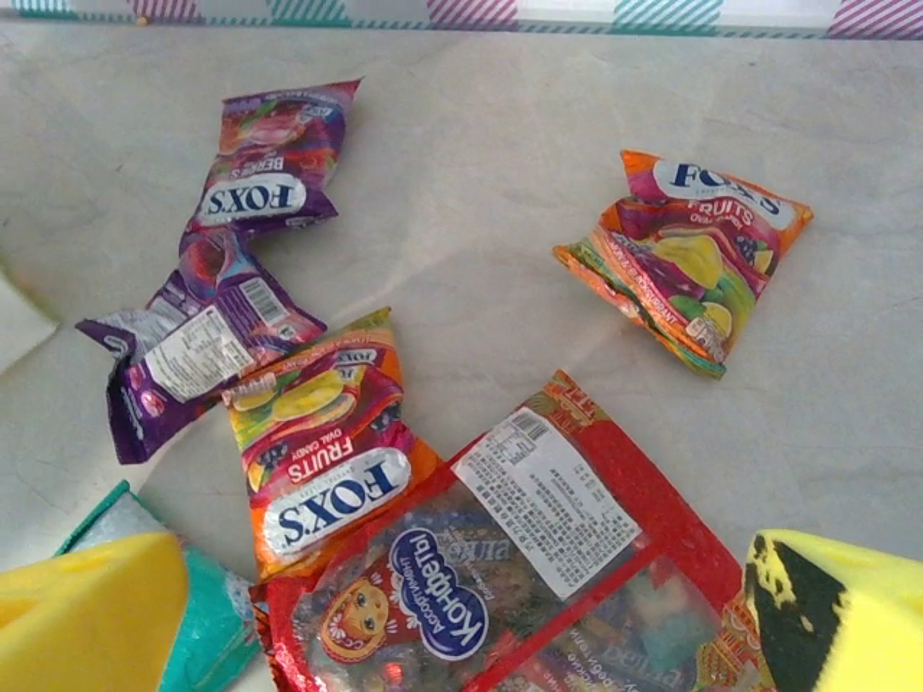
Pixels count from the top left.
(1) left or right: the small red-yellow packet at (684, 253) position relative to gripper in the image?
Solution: Right
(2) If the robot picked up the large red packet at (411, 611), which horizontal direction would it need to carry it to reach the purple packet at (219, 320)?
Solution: Left
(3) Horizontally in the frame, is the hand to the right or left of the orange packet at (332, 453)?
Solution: Right
